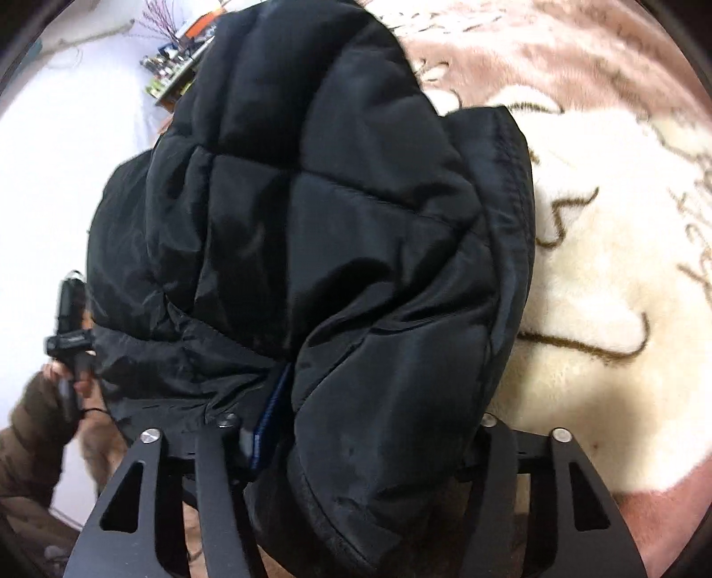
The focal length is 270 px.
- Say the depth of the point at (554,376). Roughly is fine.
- 9 cm
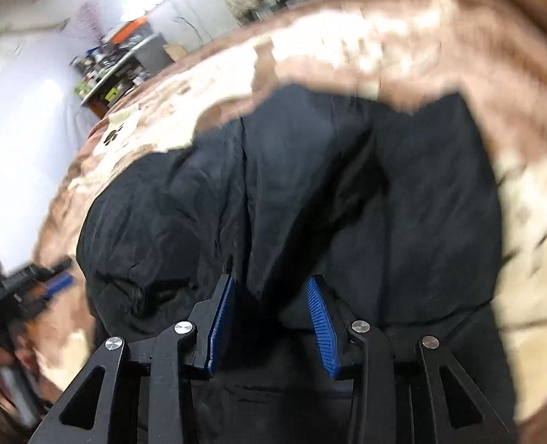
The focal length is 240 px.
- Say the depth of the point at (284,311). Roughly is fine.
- 15 cm
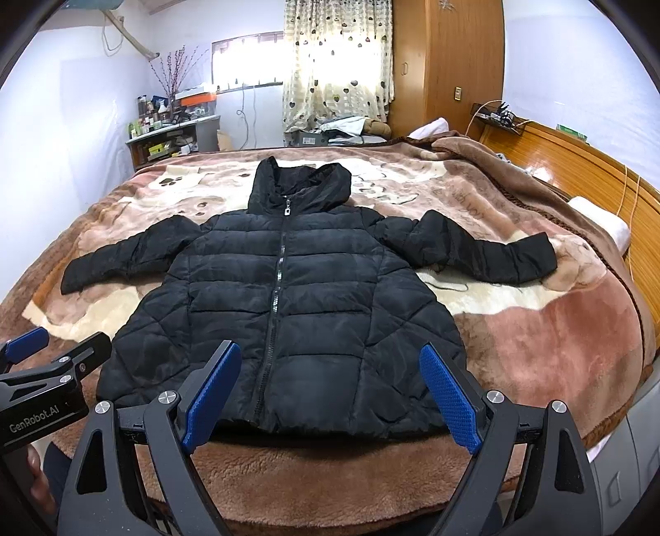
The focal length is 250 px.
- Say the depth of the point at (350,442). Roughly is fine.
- 23 cm
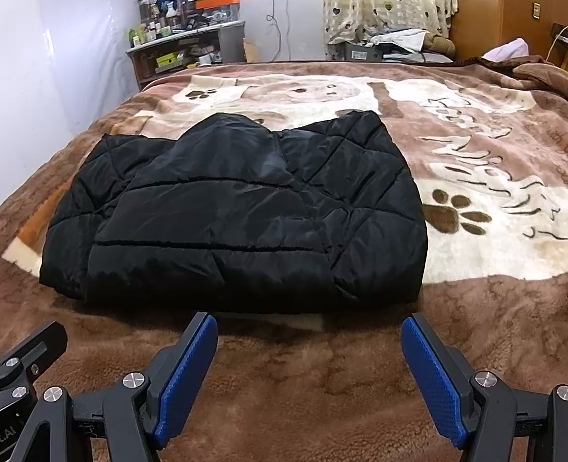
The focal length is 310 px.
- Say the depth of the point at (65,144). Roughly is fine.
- 131 cm
